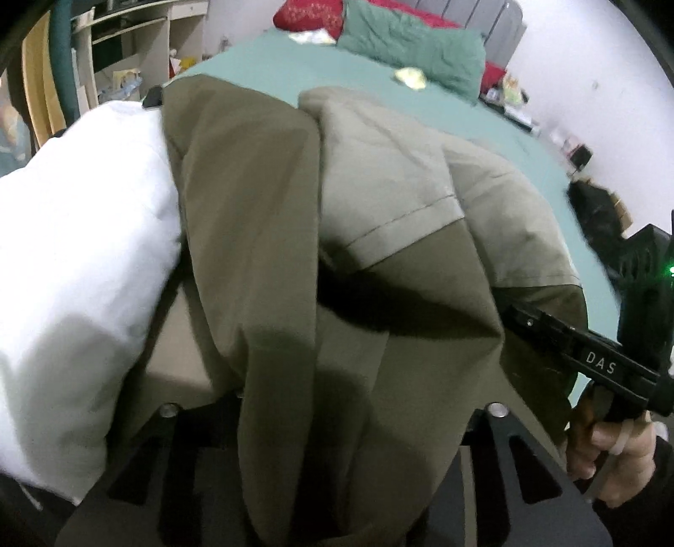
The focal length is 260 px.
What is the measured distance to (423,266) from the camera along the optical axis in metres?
0.082

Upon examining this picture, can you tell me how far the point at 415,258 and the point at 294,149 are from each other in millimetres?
56

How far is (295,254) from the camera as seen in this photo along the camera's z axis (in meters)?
0.076

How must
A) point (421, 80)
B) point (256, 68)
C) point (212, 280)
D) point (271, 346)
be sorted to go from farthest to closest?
point (421, 80), point (256, 68), point (212, 280), point (271, 346)

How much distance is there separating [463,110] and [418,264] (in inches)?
32.13

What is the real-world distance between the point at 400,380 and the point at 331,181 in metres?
0.074

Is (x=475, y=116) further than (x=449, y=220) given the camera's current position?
Yes

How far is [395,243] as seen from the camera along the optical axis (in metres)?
0.083

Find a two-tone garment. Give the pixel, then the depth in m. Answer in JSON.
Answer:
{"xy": [378, 260], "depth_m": 0.084}

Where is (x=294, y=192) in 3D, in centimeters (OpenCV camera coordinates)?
(-1.3, -2.6, 8.0)

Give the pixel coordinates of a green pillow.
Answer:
[413, 46]

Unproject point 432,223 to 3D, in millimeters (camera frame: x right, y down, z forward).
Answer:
(34, -17, 83)

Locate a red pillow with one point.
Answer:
[306, 17]

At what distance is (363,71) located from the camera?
21.95 inches

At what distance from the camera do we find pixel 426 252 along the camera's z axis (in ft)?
0.270

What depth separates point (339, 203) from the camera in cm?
8.3

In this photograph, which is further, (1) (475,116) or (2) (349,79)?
(1) (475,116)

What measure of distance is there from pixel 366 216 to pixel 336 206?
1.0 centimetres

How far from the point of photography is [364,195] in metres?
0.084

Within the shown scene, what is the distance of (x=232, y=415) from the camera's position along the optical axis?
0.225 ft
